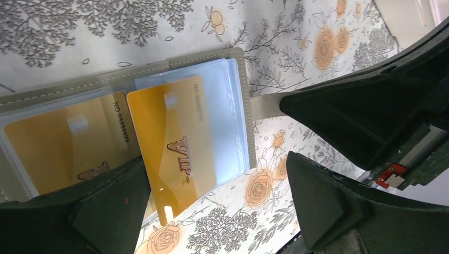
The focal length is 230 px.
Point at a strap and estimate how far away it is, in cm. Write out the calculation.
Pixel: (265, 105)
Edge pixels: (271, 93), (275, 116)
Size in the image = √((275 - 271)² + (116 - 93)²) = 23 px
True size ≈ 2.1 cm
Depth = focal length × true size / size in the image = 230 × 2.1 / 23 = 21.0 cm
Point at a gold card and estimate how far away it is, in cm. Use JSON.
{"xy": [174, 153], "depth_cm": 14.1}
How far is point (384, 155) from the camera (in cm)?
14.2
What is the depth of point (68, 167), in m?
0.12
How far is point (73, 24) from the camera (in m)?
0.11
